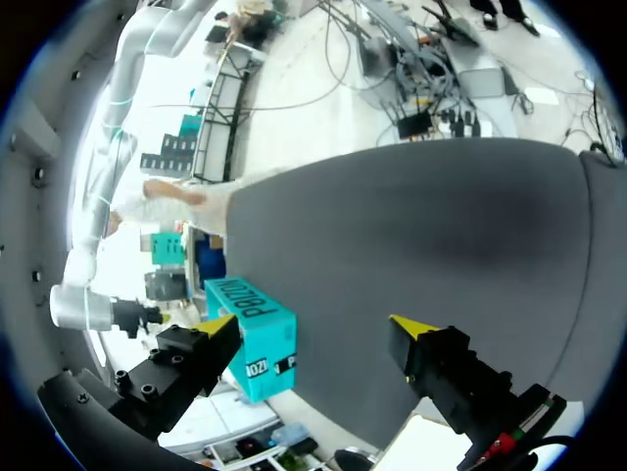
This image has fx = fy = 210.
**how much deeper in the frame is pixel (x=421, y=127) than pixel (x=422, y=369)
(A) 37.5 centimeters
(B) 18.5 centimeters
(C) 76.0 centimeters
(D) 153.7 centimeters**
(C)

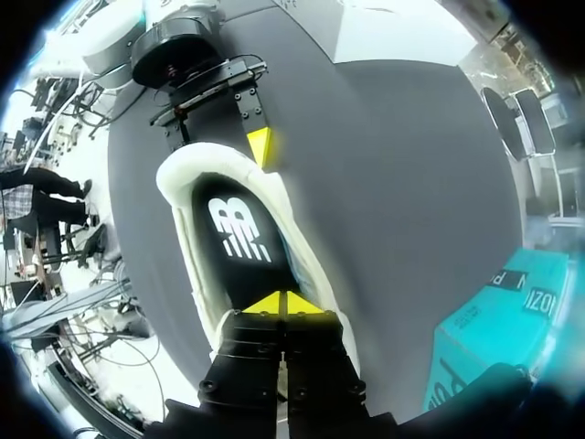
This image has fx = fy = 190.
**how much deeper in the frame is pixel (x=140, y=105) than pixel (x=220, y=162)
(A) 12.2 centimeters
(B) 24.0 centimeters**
(A)

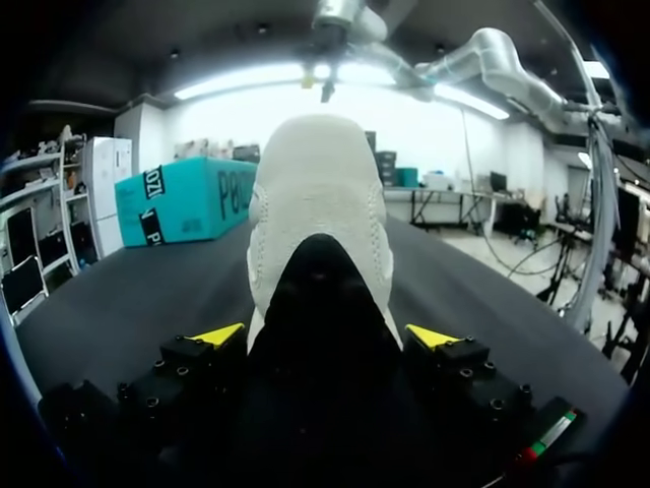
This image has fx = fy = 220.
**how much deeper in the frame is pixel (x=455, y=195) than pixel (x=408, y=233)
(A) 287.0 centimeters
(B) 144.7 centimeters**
(A)

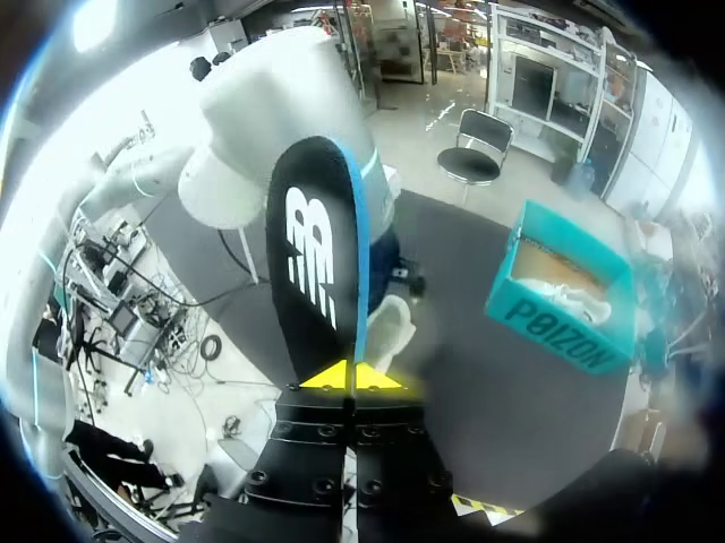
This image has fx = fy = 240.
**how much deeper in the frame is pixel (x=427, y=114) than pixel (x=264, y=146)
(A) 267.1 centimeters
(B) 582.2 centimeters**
(A)

